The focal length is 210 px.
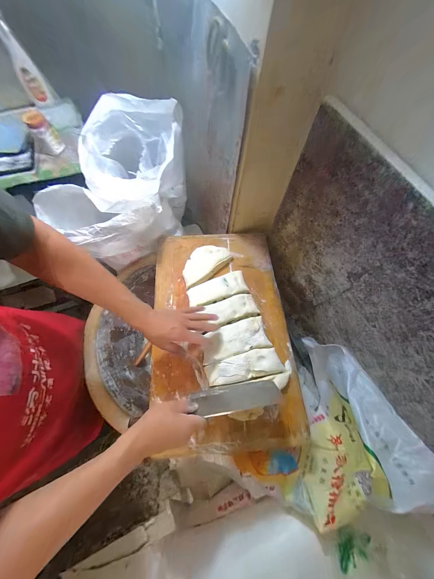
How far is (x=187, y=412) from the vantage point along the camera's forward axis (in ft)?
1.34

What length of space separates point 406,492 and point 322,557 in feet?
0.80

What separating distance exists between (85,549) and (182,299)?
1.39 m

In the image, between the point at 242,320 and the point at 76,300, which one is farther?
the point at 76,300

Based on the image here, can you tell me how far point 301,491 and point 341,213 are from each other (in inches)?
25.58

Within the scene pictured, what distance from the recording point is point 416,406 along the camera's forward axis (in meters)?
0.45

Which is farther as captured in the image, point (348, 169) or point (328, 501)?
point (328, 501)

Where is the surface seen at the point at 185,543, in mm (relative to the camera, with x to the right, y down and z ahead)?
(-87, 687, 571)

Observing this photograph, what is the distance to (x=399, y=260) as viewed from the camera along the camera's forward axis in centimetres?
37.3

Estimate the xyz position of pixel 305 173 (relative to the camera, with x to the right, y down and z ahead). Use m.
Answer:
(0.212, -0.277, 0.503)

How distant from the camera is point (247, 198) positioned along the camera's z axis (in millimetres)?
707

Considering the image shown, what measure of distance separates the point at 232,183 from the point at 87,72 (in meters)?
0.74

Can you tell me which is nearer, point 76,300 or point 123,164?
point 123,164

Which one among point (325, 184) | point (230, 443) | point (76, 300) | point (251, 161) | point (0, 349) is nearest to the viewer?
point (0, 349)

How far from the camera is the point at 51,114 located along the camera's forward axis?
30.98 inches

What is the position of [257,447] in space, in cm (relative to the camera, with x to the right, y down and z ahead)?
(9.9, 38.6, 51.7)

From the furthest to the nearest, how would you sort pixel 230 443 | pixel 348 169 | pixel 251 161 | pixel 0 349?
pixel 251 161
pixel 230 443
pixel 348 169
pixel 0 349

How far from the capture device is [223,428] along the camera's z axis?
1.715 feet

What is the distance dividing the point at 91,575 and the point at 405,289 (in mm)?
1900

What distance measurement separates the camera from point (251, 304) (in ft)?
2.09

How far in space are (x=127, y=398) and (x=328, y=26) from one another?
0.92 meters

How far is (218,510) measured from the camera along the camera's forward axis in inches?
24.72

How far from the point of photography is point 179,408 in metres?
0.41
